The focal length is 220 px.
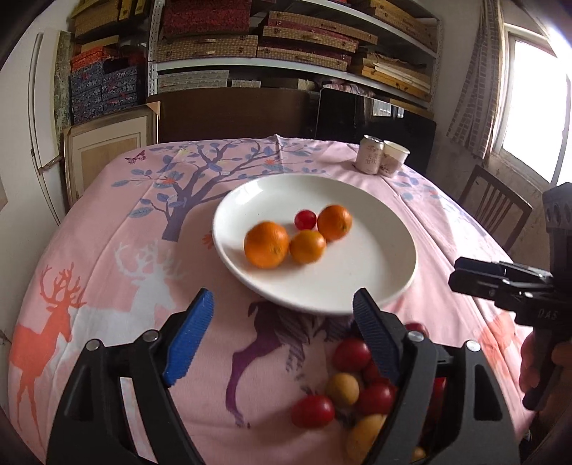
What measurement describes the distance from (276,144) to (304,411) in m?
0.585

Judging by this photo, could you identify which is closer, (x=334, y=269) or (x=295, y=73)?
(x=334, y=269)

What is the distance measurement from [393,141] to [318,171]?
1.103m

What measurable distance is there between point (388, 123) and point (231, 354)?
1459mm

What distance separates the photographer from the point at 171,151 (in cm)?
48.1

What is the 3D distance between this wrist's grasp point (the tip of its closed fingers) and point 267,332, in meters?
0.076

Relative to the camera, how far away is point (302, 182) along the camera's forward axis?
1.176 feet

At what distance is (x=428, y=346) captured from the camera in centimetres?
6.0

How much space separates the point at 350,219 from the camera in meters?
0.259

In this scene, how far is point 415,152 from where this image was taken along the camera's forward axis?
129.0 centimetres

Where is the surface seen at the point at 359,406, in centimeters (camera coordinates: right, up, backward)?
(5.9, -13.1, -12.3)

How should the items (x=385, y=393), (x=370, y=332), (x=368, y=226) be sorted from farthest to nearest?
1. (x=368, y=226)
2. (x=385, y=393)
3. (x=370, y=332)

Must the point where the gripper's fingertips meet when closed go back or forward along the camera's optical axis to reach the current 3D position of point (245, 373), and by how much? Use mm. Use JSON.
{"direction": "forward", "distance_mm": 21}

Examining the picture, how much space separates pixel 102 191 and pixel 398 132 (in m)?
1.541

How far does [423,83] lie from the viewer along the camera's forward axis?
1.065m

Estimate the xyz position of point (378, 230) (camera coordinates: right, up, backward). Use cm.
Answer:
(14.1, 0.8, -30.3)

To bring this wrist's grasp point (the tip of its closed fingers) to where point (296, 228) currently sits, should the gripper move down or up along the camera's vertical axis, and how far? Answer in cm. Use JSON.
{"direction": "up", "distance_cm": 4.4}

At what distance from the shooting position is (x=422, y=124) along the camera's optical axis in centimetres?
117.5

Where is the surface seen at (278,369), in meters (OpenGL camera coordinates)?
(-0.004, -0.110, -0.158)

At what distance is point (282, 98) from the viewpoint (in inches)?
40.77

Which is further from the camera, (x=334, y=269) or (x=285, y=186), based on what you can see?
(x=285, y=186)

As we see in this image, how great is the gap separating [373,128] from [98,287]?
1426 millimetres

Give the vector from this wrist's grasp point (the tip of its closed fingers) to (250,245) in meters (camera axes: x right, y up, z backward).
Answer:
(-0.031, 0.025, -0.082)

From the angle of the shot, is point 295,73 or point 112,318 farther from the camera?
point 295,73

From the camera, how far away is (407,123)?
1166 millimetres

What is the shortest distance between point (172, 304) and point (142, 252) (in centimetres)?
9.0

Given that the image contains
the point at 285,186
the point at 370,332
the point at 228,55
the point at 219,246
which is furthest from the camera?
the point at 228,55
